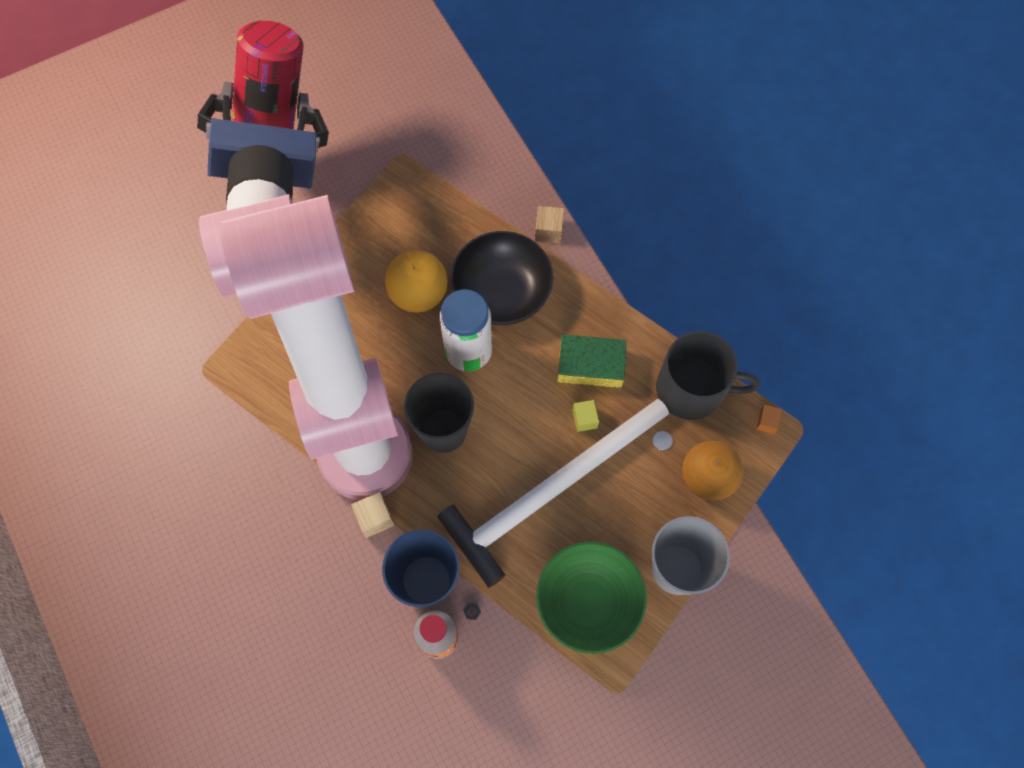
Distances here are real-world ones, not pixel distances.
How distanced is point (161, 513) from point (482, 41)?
1615 millimetres

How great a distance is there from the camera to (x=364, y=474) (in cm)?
129.4

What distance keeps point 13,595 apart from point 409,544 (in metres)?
0.47

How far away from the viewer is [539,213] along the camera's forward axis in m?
1.42

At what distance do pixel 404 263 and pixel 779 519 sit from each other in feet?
3.71

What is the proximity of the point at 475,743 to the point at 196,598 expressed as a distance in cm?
38.7

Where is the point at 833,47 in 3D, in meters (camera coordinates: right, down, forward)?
(0.786, -0.823, 2.524)

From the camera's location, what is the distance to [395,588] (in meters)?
1.22

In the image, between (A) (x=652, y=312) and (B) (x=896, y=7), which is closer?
(A) (x=652, y=312)

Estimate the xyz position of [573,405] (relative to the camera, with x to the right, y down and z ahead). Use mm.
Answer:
(80, 28, 1342)

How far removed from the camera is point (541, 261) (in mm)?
1405

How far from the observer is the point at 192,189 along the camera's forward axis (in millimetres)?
1474

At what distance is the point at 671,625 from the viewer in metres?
1.27

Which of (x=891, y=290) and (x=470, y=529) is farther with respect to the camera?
(x=891, y=290)

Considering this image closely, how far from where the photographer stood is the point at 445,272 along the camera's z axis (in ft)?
4.52

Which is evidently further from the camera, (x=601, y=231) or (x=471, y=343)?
(x=601, y=231)

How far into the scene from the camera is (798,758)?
48.07 inches

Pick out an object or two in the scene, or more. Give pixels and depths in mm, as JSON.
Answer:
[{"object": "jar", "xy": [267, 74], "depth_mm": 1257}, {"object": "mug", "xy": [699, 375], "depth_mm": 1376}]
